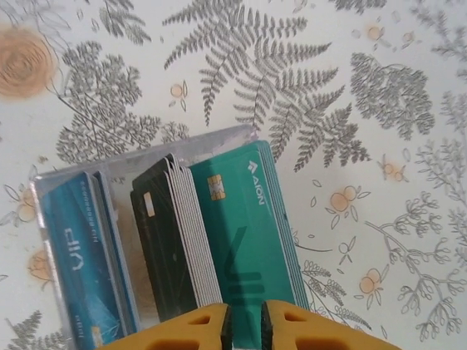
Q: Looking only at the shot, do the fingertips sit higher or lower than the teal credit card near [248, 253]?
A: lower
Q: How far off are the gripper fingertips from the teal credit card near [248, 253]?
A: around 4.9 centimetres
